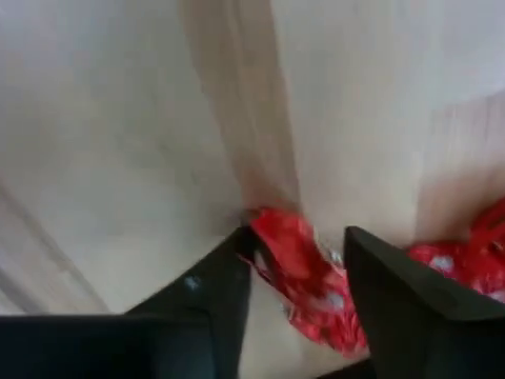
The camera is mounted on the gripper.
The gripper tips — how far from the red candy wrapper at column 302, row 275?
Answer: 1.0 centimetres
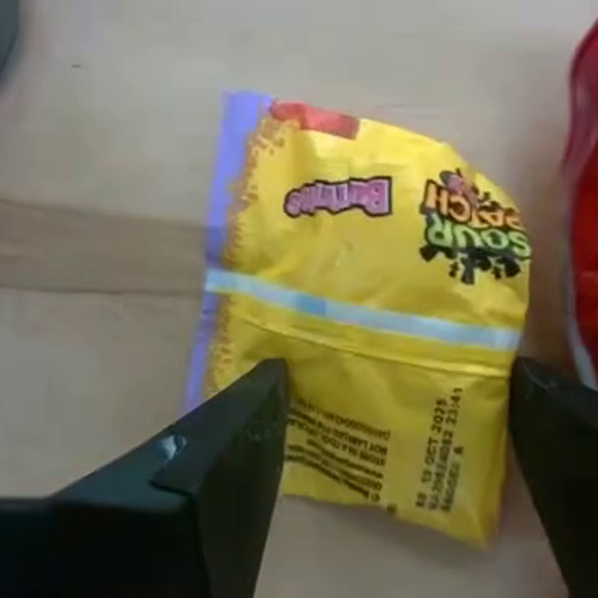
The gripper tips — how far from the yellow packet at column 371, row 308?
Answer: 1.9 centimetres
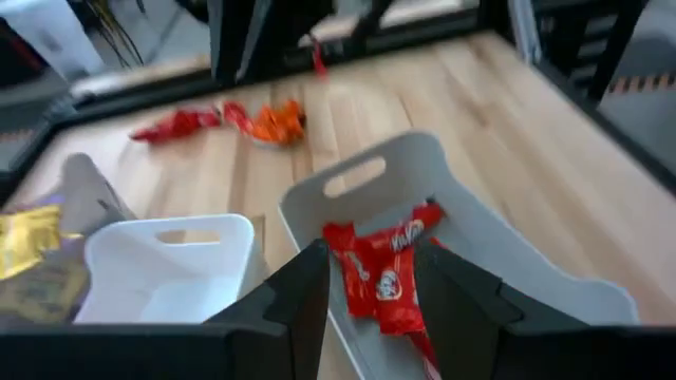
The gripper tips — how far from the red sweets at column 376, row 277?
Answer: 16.6 centimetres
